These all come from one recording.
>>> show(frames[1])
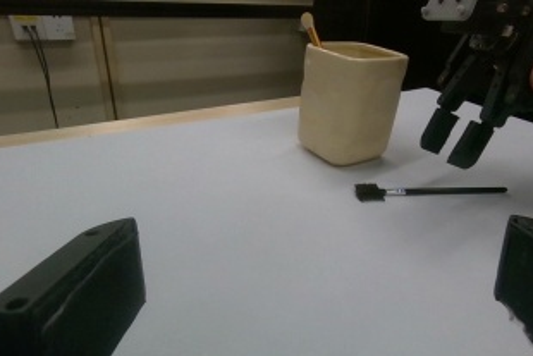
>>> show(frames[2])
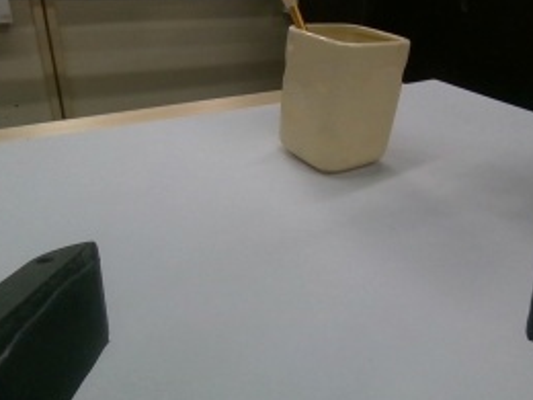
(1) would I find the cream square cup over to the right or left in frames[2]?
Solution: right
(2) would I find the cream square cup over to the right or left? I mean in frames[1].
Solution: right
